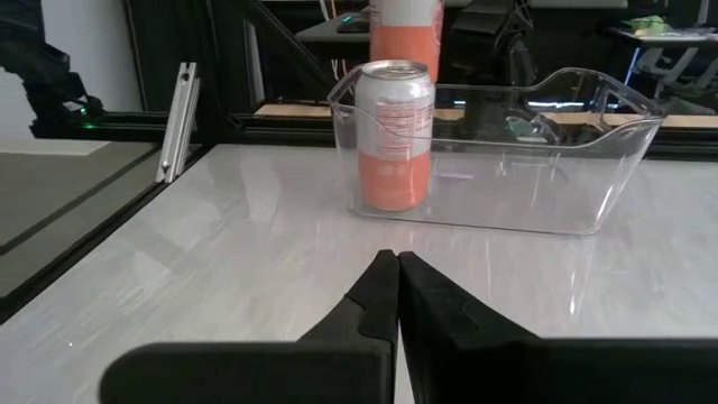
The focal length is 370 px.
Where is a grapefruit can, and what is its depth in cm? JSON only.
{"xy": [395, 91], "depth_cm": 26.9}
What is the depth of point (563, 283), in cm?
26.2
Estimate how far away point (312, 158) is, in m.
0.443
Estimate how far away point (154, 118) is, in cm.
52.4
